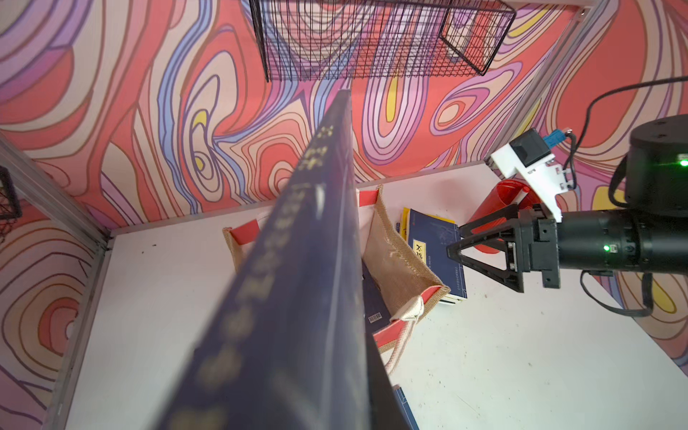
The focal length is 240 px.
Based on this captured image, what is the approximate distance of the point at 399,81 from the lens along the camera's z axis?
0.58 meters

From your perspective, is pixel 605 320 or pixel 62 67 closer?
pixel 62 67

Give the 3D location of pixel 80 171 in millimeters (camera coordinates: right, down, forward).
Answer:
(-525, -73, 476)

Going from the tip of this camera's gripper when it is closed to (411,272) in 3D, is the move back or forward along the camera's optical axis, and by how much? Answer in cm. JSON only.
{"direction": "forward", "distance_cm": 24.8}

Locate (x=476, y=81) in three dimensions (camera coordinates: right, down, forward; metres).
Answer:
(0.358, -0.330, 0.654)

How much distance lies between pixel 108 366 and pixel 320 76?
64.1 centimetres

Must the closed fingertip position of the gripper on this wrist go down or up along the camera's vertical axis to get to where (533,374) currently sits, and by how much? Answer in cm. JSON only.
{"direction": "down", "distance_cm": 24.8}

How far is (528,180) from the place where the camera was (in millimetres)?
253

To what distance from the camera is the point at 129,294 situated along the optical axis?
0.49 m

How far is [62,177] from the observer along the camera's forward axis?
0.47 meters

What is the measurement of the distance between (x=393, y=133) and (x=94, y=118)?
642 millimetres

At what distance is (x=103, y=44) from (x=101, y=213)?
0.36m

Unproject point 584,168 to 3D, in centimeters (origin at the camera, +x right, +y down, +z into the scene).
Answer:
(64.4, -10.7, 64.5)

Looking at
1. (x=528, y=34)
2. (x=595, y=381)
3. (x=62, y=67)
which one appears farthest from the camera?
(x=528, y=34)

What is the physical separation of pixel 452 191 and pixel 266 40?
630 mm

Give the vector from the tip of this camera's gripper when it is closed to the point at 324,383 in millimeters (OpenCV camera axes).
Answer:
(-4, -18, -47)

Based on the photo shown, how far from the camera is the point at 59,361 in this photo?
1.420 ft

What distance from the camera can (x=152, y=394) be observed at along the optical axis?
0.40 m

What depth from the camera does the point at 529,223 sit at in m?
0.23

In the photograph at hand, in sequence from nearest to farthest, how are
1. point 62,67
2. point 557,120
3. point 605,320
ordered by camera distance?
point 62,67 → point 605,320 → point 557,120

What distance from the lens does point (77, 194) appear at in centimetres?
50.5

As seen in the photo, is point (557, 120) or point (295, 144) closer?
point (295, 144)

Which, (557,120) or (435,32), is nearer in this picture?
(435,32)

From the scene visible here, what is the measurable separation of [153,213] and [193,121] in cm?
26.9

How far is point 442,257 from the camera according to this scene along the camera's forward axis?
546 millimetres

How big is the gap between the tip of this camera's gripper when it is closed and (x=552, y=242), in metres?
0.24

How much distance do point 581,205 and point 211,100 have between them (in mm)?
958
